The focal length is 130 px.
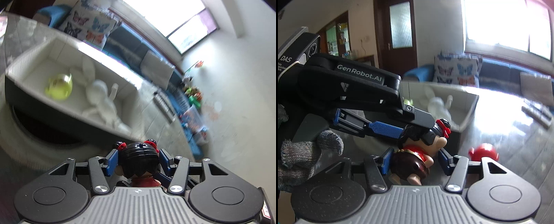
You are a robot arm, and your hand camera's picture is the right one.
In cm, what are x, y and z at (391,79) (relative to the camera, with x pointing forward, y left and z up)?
(9.1, 1.8, 3.0)

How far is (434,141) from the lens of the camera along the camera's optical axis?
0.142 metres

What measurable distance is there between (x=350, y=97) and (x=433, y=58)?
6.706 feet

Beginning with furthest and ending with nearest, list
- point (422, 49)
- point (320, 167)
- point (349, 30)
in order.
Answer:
point (349, 30), point (422, 49), point (320, 167)

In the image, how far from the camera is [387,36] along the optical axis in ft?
7.029

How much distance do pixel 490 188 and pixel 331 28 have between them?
461.5 centimetres

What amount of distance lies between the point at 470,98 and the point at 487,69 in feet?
5.104

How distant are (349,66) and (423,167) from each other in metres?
0.108

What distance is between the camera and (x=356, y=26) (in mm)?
1998

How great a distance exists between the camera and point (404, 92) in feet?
1.531

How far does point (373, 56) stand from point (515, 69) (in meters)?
2.514

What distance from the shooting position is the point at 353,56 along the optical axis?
2325 mm

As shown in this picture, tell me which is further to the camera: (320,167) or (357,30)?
(357,30)

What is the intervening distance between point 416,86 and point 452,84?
3.828 ft

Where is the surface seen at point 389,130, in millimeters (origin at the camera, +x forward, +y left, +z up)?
(172, 36, -14)

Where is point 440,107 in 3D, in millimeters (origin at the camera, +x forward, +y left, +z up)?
(318, -61, 31)

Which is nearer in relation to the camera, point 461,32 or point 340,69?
point 340,69

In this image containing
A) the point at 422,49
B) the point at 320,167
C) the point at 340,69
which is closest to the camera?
the point at 340,69

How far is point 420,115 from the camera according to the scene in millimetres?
135

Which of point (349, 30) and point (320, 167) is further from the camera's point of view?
point (349, 30)

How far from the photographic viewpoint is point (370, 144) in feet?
0.935

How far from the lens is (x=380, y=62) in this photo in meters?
2.275

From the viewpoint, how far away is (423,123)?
0.448 feet
